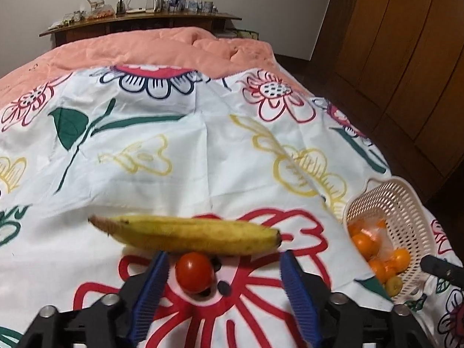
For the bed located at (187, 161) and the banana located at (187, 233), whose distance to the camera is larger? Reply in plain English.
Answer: The more distant is the bed.
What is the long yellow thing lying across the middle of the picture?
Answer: A banana
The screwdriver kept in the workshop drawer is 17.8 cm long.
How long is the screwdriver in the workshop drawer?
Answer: 17.8 cm
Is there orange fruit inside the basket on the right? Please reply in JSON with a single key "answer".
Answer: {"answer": "yes"}
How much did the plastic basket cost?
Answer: Can't tell from the photo
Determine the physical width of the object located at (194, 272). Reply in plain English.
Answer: My estimate is 1.1 inches.
